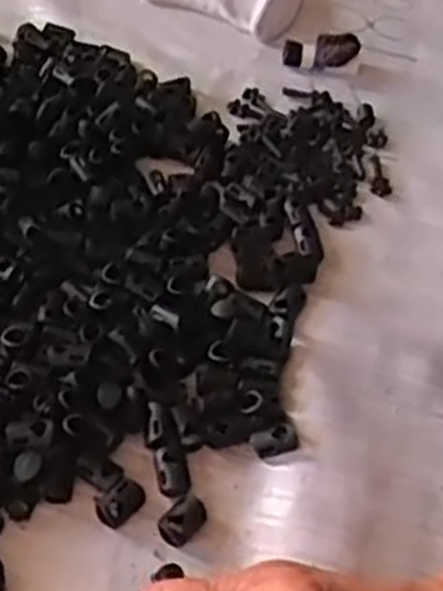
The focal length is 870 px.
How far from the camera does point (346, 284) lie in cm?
43.7

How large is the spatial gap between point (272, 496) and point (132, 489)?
0.06 m

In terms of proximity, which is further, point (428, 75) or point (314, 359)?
point (428, 75)

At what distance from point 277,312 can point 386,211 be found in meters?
0.10

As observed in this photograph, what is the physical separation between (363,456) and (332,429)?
0.02 meters

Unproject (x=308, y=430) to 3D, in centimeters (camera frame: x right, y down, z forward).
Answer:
(3.8, 5.9, 39.2)

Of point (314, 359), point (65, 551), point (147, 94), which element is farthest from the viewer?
point (147, 94)

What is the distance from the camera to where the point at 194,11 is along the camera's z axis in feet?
1.81

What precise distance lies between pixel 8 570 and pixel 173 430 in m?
0.09

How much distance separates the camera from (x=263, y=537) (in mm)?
367

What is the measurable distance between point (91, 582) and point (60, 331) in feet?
0.36

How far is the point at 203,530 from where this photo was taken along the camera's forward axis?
367mm

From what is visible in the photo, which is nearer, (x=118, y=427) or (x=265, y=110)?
(x=118, y=427)

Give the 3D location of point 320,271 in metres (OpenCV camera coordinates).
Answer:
(0.049, -0.012, 0.441)

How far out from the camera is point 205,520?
0.37m

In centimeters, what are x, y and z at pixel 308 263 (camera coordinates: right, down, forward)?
(4.3, -1.7, 43.5)

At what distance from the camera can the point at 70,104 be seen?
1.544 feet

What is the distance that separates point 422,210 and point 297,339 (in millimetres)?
113

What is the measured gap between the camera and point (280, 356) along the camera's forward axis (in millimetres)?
406

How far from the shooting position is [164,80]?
51.3 centimetres

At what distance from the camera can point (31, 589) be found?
0.34 m

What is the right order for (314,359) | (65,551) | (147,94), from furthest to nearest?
(147,94), (314,359), (65,551)

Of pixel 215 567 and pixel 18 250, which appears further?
pixel 18 250
